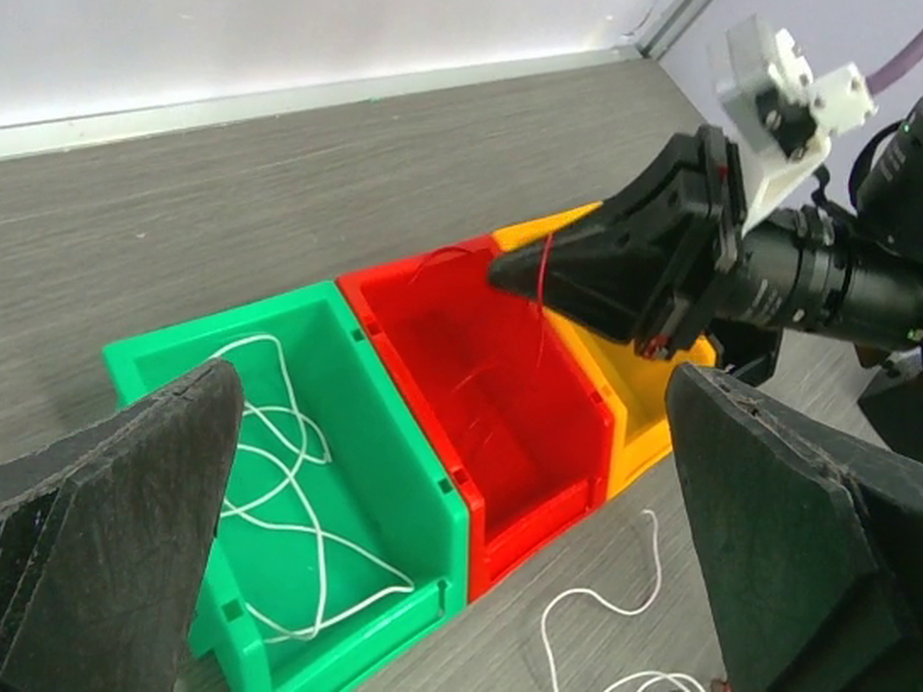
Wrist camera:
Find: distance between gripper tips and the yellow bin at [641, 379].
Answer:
about 429 mm
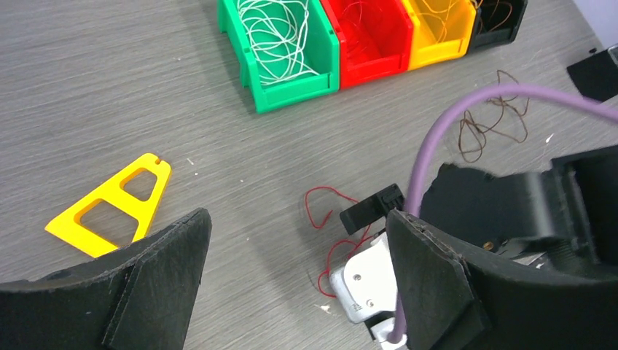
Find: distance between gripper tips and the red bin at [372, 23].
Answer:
about 447 mm
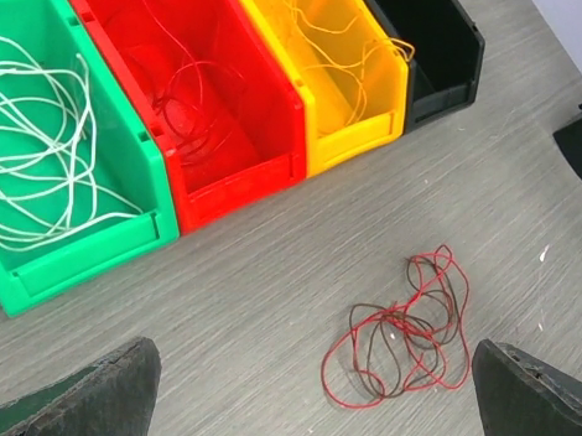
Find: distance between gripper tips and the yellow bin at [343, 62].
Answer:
about 429 mm
